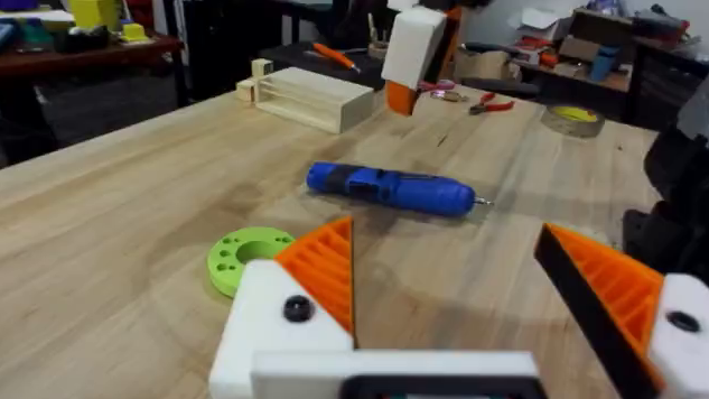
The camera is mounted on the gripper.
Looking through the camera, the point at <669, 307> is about 0.098 metres away.
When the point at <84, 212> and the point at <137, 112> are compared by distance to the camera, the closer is the point at <84, 212>.
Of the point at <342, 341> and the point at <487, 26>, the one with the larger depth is the point at <487, 26>.
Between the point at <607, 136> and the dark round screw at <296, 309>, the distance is 0.832 metres.
